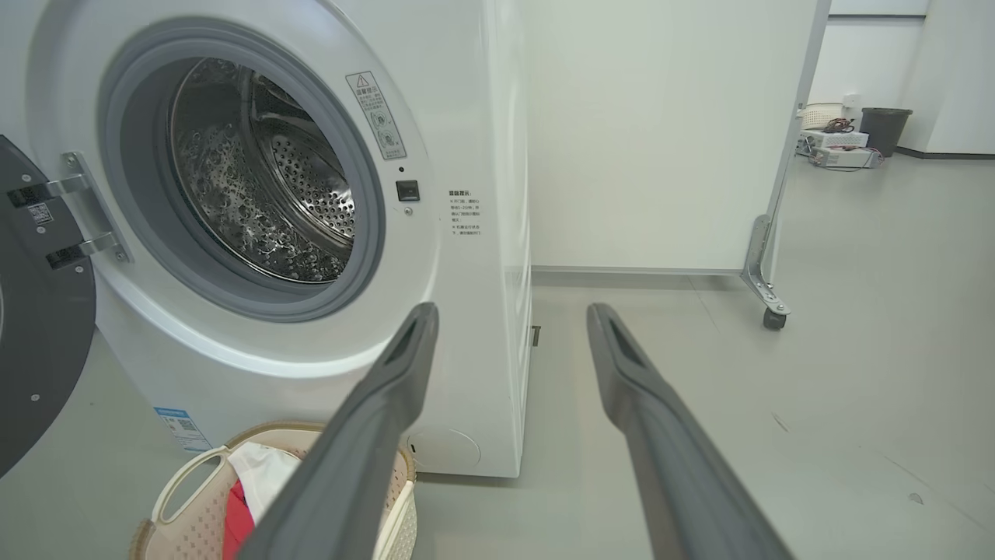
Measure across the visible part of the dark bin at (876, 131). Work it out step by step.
Real span ≈ 22.1 cm
Opposite edges: (859, 129), (900, 134)
Apparent span = sqrt((900 - 859)^2 + (134 - 129)^2) = 41 px
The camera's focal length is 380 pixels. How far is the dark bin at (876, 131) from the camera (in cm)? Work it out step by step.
Distance from the camera = focal length * real span / apparent span = 380 * 22.1 / 41 = 204.8 cm
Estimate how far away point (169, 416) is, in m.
0.569
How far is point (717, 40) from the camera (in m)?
0.717
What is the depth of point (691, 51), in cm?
73.6
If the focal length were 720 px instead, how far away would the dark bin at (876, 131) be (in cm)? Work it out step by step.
Distance from the camera = focal length * real span / apparent span = 720 * 22.1 / 41 = 388.1 cm
